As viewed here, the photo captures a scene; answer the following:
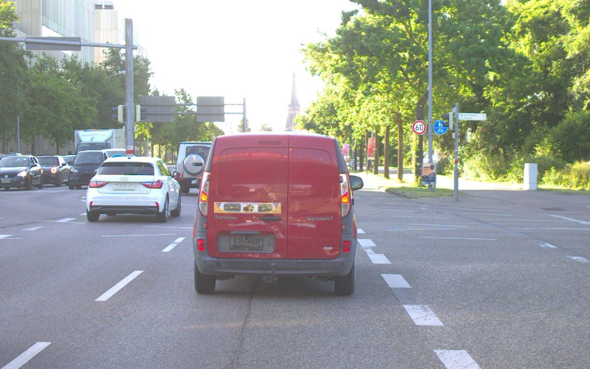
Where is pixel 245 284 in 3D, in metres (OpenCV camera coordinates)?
(-0.57, 1.14, 14.12)

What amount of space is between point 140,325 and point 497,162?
199ft

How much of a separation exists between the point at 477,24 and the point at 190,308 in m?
41.2

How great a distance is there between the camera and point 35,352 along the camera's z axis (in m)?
9.25

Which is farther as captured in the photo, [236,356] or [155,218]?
[155,218]

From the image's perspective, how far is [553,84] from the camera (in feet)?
229

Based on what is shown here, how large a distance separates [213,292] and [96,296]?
123 cm

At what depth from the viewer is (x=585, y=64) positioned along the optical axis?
72.1m

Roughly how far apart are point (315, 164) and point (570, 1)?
59424 mm

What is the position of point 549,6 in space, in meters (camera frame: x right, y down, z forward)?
(14.86, -10.34, 71.69)

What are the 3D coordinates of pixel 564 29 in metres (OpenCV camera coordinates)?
(15.82, -9.04, 72.11)

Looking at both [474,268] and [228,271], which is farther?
[474,268]

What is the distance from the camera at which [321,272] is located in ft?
40.8

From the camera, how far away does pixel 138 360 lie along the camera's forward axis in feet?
30.0

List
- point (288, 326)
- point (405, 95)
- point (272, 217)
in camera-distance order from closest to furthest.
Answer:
point (288, 326), point (272, 217), point (405, 95)

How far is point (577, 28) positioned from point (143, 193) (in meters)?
52.6

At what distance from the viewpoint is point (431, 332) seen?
1061 centimetres

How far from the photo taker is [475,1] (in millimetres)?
53599

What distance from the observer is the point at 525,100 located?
7150cm

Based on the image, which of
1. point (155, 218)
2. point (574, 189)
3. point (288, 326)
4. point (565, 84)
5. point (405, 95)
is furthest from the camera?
point (565, 84)

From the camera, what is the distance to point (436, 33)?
189 feet

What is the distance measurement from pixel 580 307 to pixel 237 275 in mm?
3504

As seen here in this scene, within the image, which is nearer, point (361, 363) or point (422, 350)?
point (361, 363)
